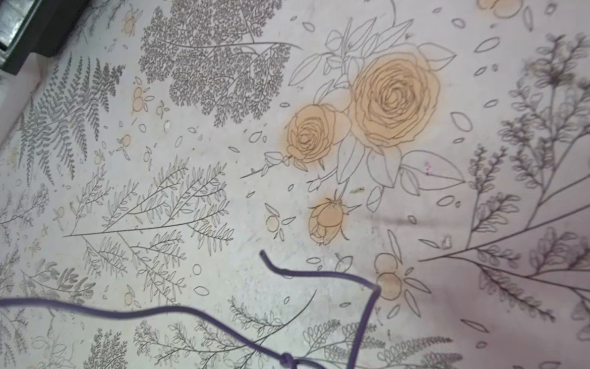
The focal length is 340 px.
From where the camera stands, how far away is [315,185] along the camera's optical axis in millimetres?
156

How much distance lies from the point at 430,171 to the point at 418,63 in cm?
4.3

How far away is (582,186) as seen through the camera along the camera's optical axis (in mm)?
96

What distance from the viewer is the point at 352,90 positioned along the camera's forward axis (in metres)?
0.15

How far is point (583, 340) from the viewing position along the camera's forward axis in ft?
0.29

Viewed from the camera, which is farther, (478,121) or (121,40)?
(121,40)

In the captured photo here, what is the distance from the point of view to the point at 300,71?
0.17 m

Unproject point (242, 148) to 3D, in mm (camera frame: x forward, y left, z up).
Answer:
(186, 26, 17)

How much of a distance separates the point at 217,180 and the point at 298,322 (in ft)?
0.28

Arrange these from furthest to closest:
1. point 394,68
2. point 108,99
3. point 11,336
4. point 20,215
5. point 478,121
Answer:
point 20,215 > point 11,336 > point 108,99 > point 394,68 > point 478,121

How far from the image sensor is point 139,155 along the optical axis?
238 millimetres

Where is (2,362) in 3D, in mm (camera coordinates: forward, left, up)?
(309, 236, -138)

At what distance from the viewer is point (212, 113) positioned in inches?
8.04

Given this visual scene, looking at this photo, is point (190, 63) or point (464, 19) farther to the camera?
point (190, 63)

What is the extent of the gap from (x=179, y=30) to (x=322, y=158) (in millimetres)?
139

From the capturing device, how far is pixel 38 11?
0.908 ft

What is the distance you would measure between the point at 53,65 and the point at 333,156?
0.962 feet

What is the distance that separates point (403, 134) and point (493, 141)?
0.03m

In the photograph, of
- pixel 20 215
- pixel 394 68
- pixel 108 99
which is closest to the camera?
pixel 394 68

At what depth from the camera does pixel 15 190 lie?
1.109ft

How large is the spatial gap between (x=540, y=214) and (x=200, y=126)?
176 millimetres

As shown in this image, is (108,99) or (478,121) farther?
(108,99)

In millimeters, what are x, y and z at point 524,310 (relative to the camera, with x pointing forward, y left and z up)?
(100, -76, -39)
